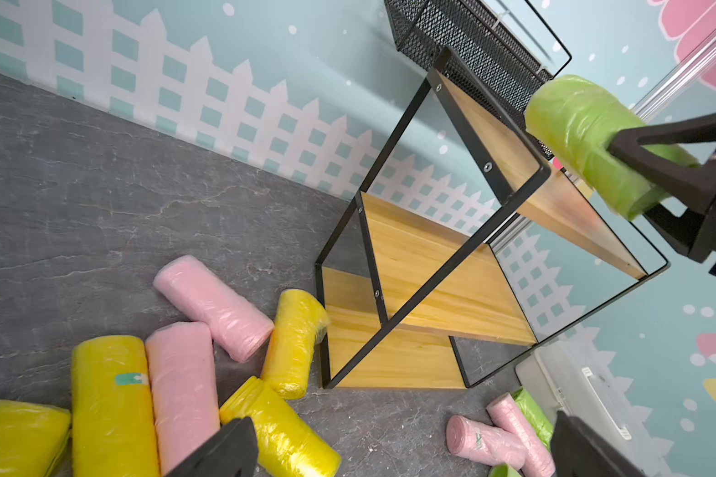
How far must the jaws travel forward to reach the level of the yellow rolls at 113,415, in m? 0.111 m.
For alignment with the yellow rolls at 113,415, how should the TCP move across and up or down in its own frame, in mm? 237 mm to the left, 131 mm down.
